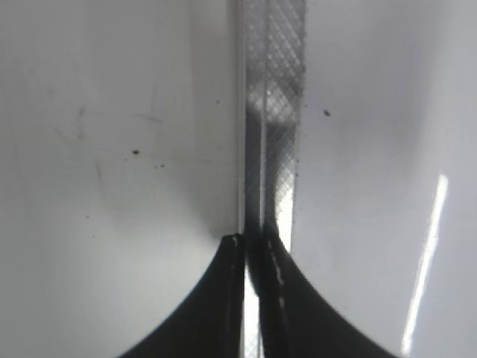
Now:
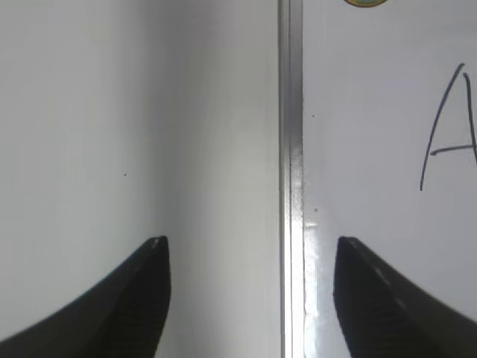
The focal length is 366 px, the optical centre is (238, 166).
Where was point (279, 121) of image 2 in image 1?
[247, 135]
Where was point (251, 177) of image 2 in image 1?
[179, 268]
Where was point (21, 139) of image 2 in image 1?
out of view
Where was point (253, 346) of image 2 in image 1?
out of view
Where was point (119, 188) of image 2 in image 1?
out of view
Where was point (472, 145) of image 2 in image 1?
out of view
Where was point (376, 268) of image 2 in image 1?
on the gripper
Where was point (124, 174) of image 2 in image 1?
out of view
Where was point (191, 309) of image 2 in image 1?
out of view
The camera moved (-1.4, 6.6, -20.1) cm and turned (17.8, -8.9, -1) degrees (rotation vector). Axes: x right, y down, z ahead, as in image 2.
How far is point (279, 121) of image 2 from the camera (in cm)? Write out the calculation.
Match in image 1: (247, 135)
Lens distortion: small
With the camera's turn undone = (247, 135) rotated by (-17.8, 8.9, 1) degrees = (305, 252)
Parallax in y = 252 - 121 = 131 px
Pixels from centre = 252 - 166 = 86 px
Depth = (focal length * move down - pixels from centre * move ahead) / parallax = (366 * 6.6 - 86 * (-20.1)) / 131 = (2415.6 - (-1728.6)) / 131 = 4144.2 / 131 = 31.6 cm
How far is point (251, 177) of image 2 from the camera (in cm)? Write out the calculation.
Match in image 1: (179, 268)
Lens distortion: small
With the camera's turn undone = (179, 268) rotated by (-17.8, 8.9, 1) degrees = (229, 404)
Parallax in y = 404 - 177 = 227 px
Pixels from centre = 404 - 166 = 238 px
Depth = (focal length * move down - pixels from centre * move ahead) / parallax = (366 * 6.6 - 238 * (-20.1)) / 227 = (2415.6 - (-4783.8)) / 227 = 7199.4 / 227 = 31.7 cm
